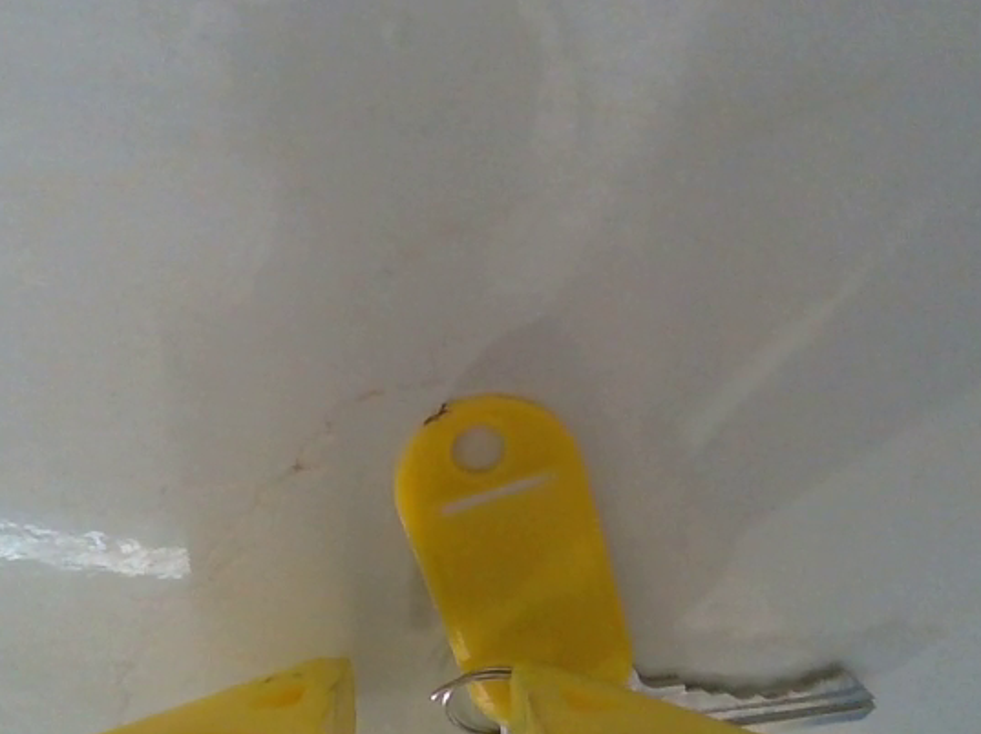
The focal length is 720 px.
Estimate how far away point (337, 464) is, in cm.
8.3
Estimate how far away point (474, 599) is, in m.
0.088
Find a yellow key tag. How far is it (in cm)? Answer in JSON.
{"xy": [494, 501], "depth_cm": 8.4}
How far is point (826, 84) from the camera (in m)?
0.070
